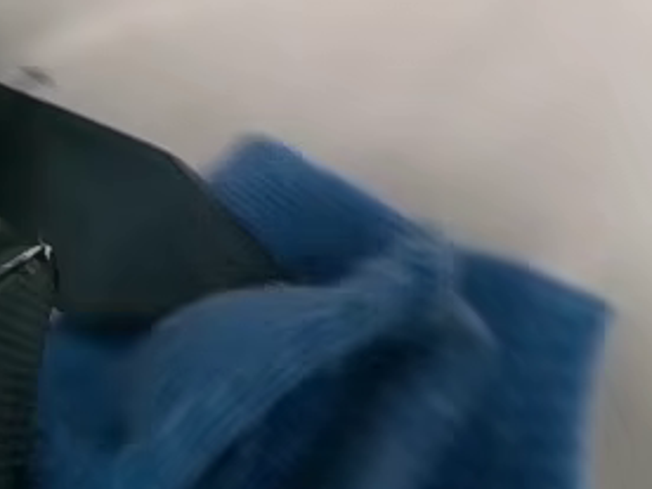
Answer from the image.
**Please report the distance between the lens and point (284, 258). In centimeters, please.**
13.7

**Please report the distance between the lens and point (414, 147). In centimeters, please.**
17.0

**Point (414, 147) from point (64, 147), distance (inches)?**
2.5

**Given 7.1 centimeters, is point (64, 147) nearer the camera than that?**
nope

